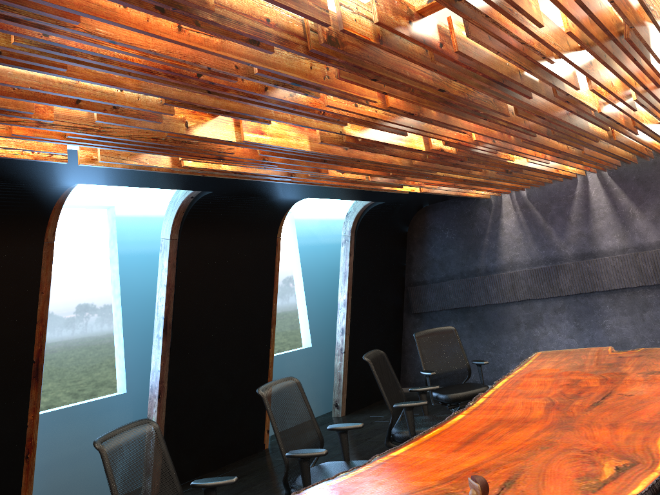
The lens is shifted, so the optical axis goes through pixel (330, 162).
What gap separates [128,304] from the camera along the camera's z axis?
6926mm

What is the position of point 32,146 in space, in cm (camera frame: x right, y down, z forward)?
(-184, -10, 350)

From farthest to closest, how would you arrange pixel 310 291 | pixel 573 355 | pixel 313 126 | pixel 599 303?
pixel 310 291
pixel 599 303
pixel 573 355
pixel 313 126

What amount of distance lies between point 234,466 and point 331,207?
486 cm

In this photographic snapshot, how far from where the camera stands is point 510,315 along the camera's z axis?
8.76 metres

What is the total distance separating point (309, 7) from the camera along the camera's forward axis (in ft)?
7.78

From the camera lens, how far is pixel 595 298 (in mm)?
8018

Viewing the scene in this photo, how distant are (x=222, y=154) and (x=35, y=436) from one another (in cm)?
327

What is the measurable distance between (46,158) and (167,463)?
208 centimetres

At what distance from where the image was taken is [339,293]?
8813mm

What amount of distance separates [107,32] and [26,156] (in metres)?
1.78

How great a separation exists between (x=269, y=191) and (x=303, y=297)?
11.6 ft

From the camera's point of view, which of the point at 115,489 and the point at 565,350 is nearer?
the point at 115,489

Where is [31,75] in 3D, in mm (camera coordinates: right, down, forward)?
(-1405, -410, 2664)

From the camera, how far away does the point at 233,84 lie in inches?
118

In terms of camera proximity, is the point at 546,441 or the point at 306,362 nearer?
the point at 546,441

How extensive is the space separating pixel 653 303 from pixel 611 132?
303 centimetres

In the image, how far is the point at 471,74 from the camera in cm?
341

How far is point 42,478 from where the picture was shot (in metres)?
5.72

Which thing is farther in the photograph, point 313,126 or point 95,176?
point 95,176

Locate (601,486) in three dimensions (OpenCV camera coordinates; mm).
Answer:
(1157, 1381, 2407)

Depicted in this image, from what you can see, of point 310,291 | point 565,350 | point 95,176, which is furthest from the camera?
point 310,291

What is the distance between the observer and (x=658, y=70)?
3.87 metres
